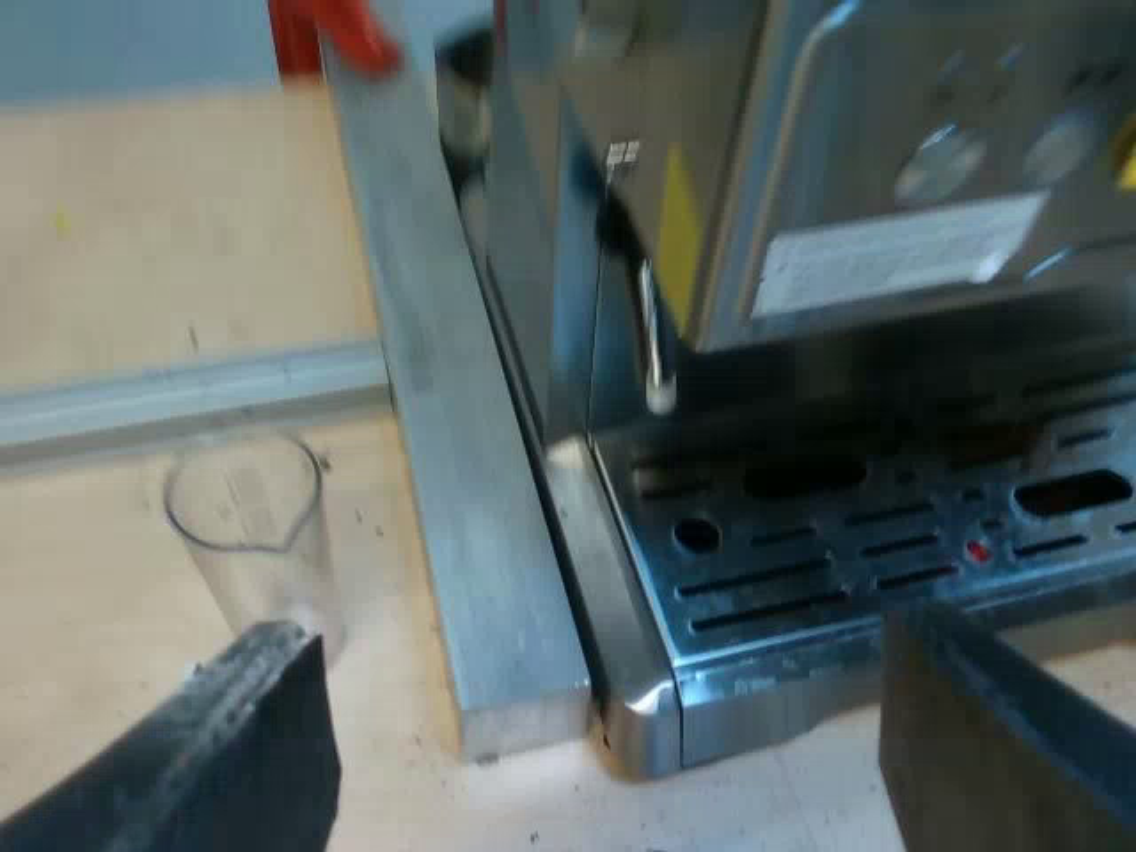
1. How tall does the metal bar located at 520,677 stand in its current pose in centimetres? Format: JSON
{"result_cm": 5.2}
